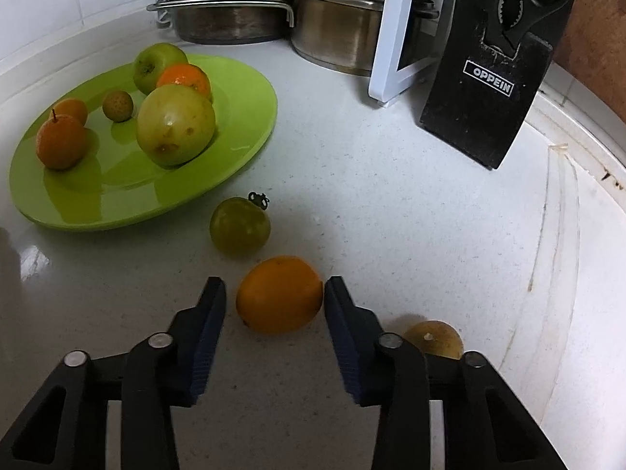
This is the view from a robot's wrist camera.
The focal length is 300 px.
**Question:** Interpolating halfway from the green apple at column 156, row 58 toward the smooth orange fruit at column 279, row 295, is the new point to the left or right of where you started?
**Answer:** right

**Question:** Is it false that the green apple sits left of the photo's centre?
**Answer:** no

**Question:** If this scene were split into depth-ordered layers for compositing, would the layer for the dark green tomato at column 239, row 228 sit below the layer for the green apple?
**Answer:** no

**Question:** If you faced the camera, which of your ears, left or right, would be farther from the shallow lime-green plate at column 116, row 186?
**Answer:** left

